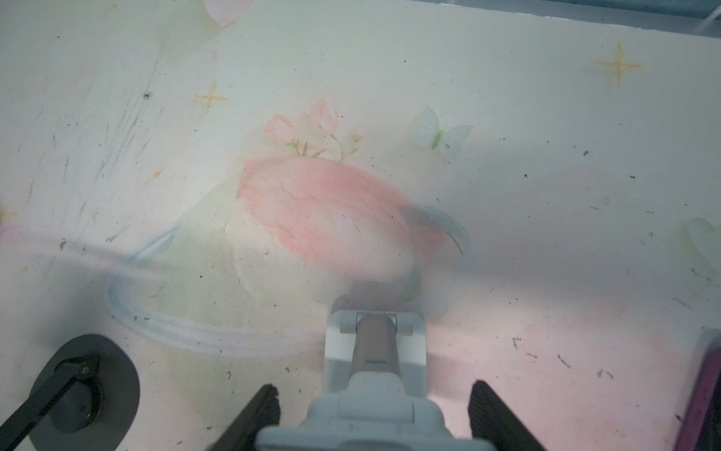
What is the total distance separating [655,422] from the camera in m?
0.158

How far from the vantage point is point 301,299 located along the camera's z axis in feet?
0.658

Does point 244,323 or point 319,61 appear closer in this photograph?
point 244,323

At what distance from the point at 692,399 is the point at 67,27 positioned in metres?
0.576

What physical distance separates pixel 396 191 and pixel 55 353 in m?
0.283

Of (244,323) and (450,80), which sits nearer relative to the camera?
(244,323)

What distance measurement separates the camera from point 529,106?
21.5 cm

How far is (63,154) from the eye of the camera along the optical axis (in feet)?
0.832

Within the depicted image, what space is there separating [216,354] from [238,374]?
0.022 m

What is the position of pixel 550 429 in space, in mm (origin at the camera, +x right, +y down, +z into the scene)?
(120, 120, 163)

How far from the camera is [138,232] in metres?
0.228

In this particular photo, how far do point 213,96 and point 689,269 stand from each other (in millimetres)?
380

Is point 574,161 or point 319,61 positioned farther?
point 319,61

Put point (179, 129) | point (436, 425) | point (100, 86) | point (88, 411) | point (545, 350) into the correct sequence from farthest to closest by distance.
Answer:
point (100, 86) → point (179, 129) → point (88, 411) → point (545, 350) → point (436, 425)

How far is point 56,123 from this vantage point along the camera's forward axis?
0.860 ft

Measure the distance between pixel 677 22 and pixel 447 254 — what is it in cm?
26.9

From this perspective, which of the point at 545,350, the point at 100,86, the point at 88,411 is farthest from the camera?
the point at 100,86

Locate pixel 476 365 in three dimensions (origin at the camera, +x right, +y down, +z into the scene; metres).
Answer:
(0.078, 0.087, 0.177)

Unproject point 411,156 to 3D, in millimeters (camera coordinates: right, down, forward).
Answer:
(40, -50, 216)

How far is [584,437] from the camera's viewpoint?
6.31 inches

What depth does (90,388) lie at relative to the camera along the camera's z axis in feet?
0.650

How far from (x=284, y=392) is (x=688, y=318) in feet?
0.893

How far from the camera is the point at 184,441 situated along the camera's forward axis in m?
0.188
